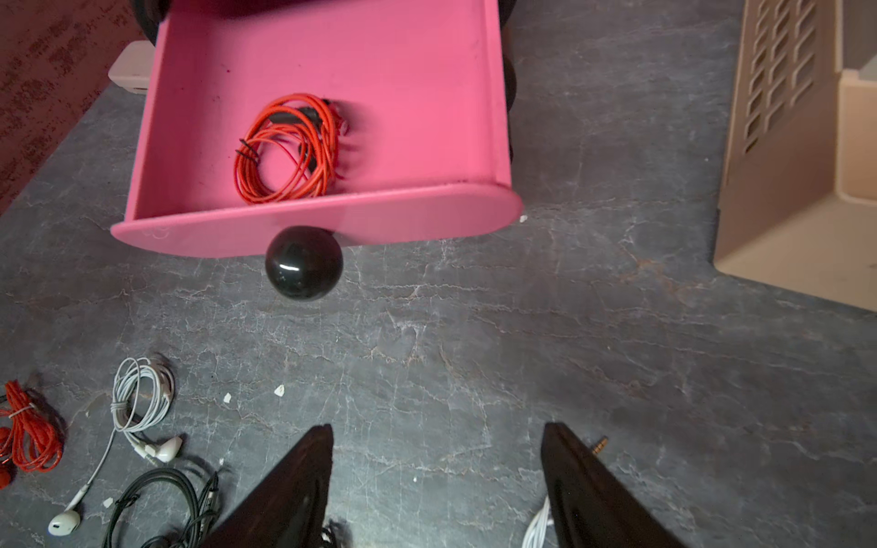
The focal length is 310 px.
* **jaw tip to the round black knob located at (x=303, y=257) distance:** 78 mm
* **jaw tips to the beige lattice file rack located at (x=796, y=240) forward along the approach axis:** 92 mm
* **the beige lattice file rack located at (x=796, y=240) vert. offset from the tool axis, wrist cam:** up by 26 mm
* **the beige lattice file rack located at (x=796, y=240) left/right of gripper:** right
